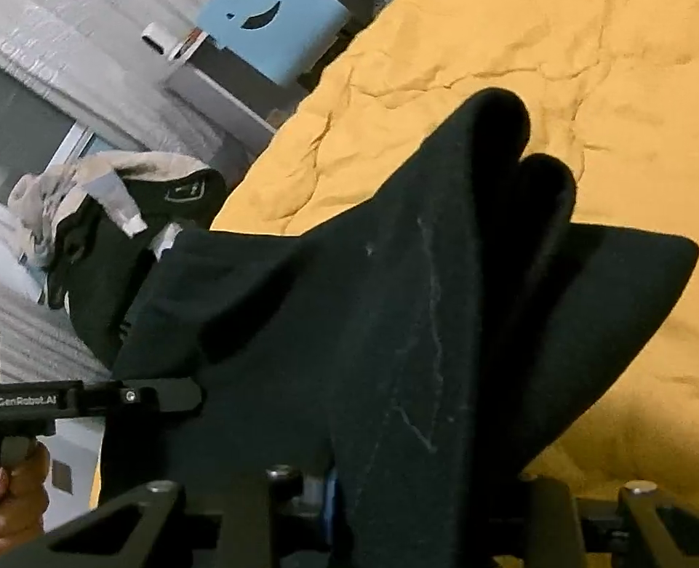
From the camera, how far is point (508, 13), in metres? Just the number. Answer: 0.577
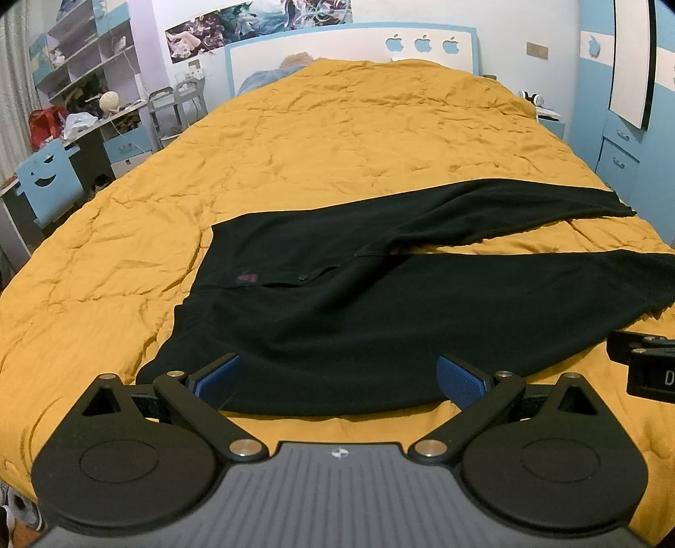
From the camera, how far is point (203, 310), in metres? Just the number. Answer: 0.391
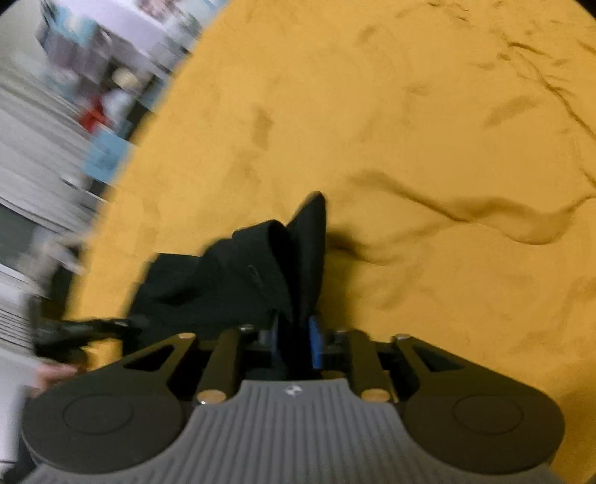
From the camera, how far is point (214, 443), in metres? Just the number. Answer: 0.044
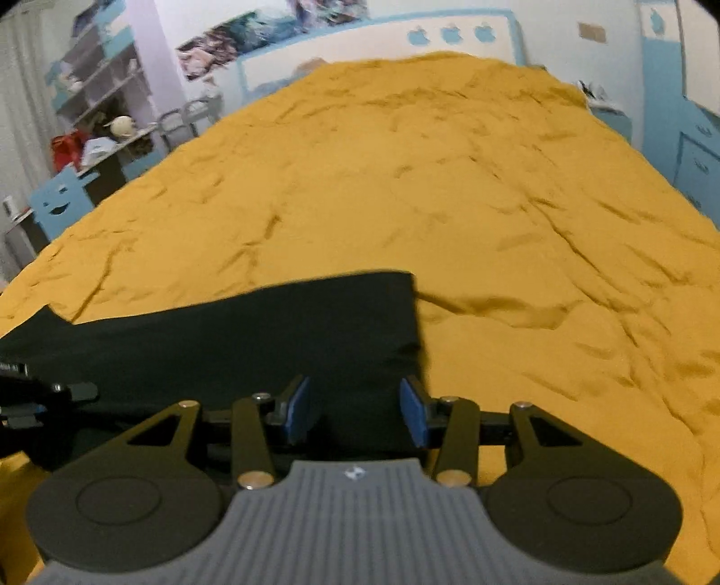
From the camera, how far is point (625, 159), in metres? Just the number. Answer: 0.463
